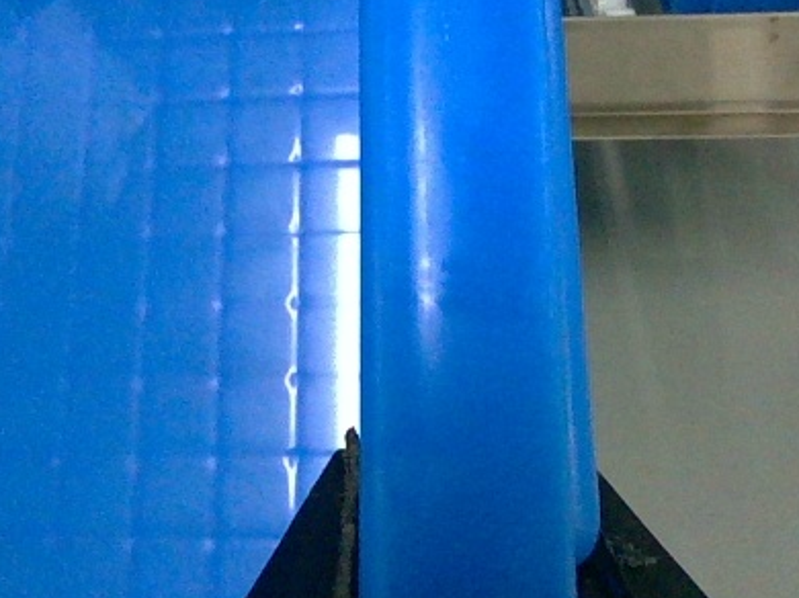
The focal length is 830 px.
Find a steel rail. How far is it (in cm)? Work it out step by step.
Location: (785, 70)
Edge pixels: (787, 13), (789, 136)
Size in pixels = sqrt((789 - 787)^2 + (136 - 13)^2) = 123 px
Physical size: about 9.6 cm
Depth = focal length * physical size / size in pixels = 830 * 9.6 / 123 = 64.8 cm
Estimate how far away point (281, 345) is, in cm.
22.8
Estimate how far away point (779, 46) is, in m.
0.608
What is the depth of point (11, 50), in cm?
25.5
